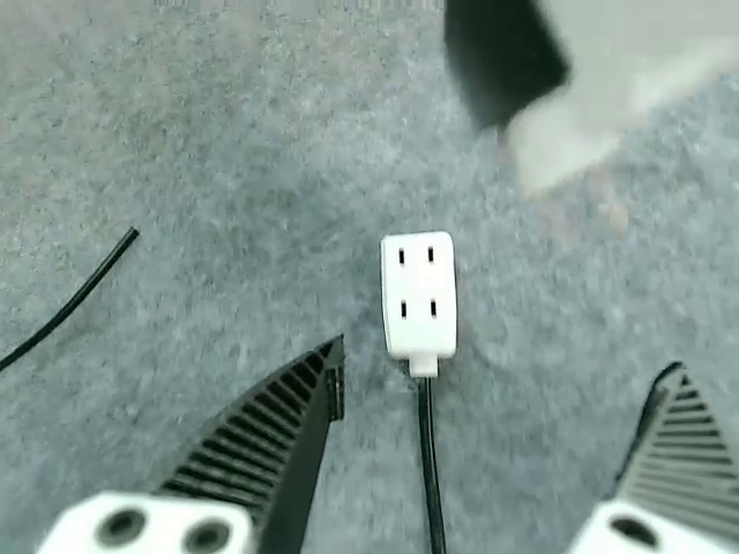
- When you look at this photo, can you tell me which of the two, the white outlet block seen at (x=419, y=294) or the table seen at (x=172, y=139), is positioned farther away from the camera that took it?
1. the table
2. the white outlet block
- 1
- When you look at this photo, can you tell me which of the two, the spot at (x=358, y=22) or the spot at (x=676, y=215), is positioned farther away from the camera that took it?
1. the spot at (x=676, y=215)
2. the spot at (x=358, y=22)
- 2
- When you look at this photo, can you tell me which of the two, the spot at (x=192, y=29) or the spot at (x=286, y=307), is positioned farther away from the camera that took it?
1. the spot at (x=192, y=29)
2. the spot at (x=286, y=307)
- 1
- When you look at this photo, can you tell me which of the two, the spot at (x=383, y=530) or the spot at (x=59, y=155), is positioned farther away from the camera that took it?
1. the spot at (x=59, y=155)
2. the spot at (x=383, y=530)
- 1
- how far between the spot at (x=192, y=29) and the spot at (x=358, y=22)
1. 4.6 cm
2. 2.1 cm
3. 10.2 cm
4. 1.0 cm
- 3
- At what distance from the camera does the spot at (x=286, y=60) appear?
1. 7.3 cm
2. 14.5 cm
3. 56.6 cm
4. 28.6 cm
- 4
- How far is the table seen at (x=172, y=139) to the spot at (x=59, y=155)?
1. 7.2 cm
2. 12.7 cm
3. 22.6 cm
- 1
